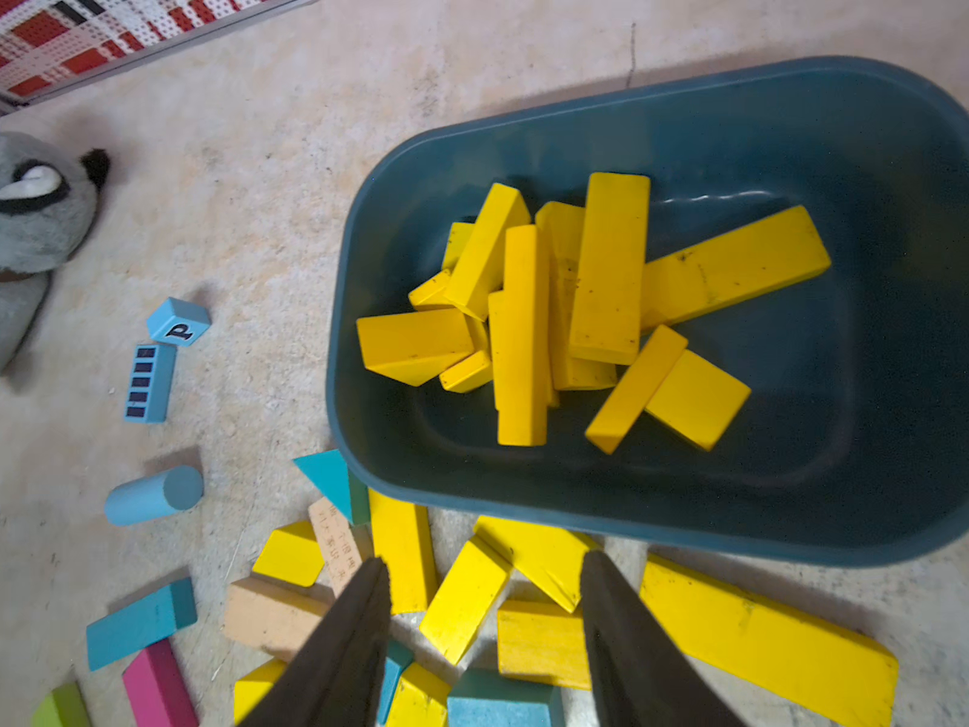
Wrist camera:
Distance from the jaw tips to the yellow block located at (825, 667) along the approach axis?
3.0 cm
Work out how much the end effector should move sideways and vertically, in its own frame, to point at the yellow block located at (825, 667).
right by 13.4 cm and down by 8.4 cm
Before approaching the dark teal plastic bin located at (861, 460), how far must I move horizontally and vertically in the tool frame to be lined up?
right by 15.4 cm and down by 2.1 cm
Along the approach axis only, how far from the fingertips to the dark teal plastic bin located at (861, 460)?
6.9 cm
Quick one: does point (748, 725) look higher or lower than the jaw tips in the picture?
lower
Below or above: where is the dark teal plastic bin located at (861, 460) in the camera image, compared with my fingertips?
above
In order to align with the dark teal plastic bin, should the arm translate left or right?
right
